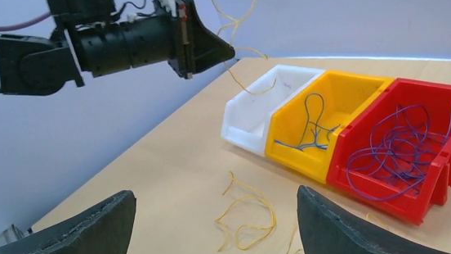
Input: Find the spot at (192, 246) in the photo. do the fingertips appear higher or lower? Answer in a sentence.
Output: The fingertips are higher in the photo.
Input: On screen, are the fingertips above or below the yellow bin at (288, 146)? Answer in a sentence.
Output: In the image, the fingertips are below the yellow bin at (288, 146).
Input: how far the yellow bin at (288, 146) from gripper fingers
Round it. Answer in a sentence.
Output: The gap between the jaw tips and the yellow bin is about 13 inches.
